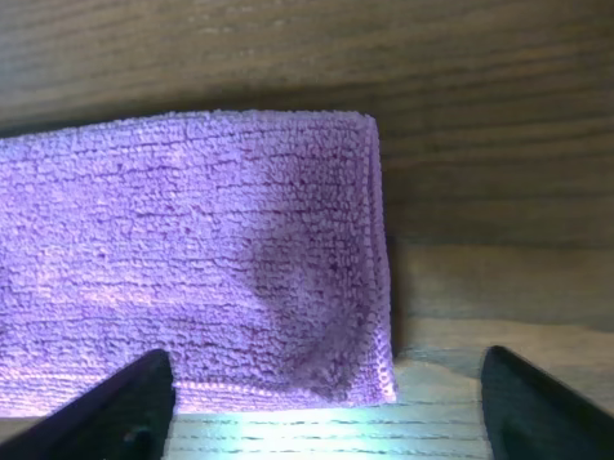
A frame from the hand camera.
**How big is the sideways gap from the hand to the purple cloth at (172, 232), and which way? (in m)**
About 0.05m left, I think.

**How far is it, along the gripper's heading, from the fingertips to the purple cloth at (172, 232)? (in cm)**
About 6cm, forward only.

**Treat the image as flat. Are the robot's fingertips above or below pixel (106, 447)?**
The robot's fingertips appear above pixel (106, 447) in the image.

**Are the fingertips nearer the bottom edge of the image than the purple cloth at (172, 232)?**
Yes.

